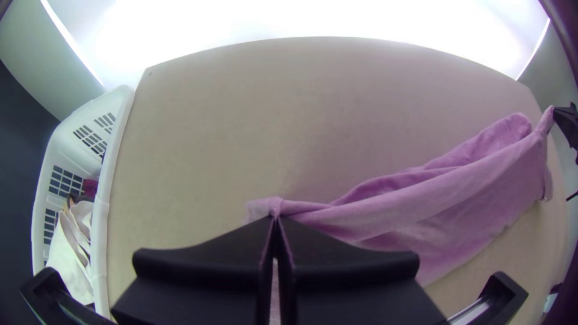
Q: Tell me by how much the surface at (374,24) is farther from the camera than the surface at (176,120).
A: 0.193 m
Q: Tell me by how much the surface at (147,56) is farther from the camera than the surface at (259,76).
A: 0.233 m
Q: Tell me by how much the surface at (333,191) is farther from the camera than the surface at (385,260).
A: 0.159 m
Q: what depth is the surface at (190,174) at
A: 0.221 m
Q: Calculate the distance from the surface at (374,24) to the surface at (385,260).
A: 0.652 m
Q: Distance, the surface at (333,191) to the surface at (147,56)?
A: 0.666 m
